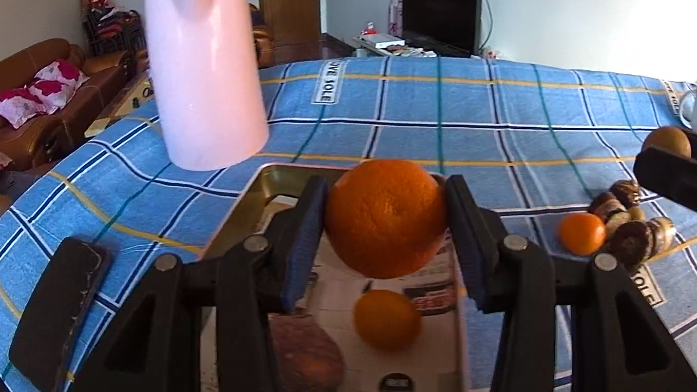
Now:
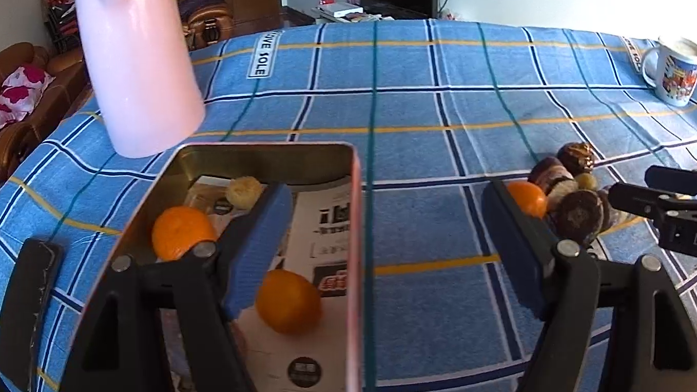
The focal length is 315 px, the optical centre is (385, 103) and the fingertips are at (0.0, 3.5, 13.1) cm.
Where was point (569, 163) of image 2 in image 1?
[621, 197]
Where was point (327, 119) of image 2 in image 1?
[396, 150]
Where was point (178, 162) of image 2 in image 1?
[259, 180]
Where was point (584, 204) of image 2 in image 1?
[635, 233]
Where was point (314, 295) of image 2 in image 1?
[413, 314]
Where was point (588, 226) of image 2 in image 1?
[639, 253]
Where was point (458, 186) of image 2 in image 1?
[524, 217]
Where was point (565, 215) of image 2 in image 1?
[619, 243]
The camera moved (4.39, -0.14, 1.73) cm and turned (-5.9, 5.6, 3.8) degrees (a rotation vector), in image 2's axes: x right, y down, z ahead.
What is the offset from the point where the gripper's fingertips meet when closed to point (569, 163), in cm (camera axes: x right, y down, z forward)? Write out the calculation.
Match in image 1: (621, 197)
Lens distortion: too large to triangulate
Depth ≈ 24.4 cm
Right of the camera ≈ 16.6 cm
Down from the camera ≈ 5.4 cm
From the fingertips = (right, down, depth) − fingertips = (16.6, 5.4, 24.4) − (0.0, 3.5, 13.1) = (16.6, 1.9, 11.3) cm
Would closing now pinch that exact spot? no
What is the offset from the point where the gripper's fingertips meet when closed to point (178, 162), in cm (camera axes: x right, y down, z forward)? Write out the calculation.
Match in image 1: (259, 180)
Lens distortion: too large to triangulate
Depth ≈ 21.1 cm
Right of the camera ≈ -16.7 cm
Down from the camera ≈ 4.7 cm
From the fingertips = (right, down, depth) − fingertips = (-16.7, 4.7, 21.1) − (0.0, 3.5, 13.1) = (-16.7, 1.2, 8.0) cm
Would closing now pinch that exact spot? no
